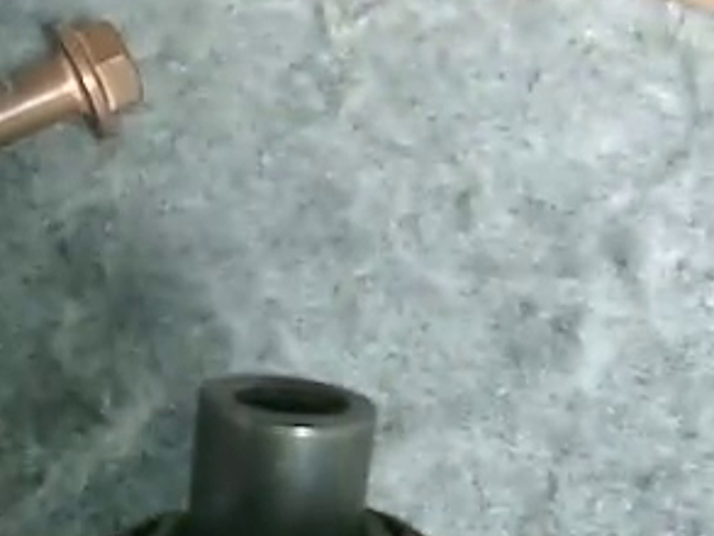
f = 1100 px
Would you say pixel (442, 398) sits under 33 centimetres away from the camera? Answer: yes
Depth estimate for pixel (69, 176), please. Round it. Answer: 18 centimetres.
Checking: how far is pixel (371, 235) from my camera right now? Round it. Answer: It's roughly 19 centimetres from the lens.
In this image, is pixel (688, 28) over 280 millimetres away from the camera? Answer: no
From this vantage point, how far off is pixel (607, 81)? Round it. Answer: I'd say 21 centimetres.
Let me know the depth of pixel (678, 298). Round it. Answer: About 20 centimetres from the camera.
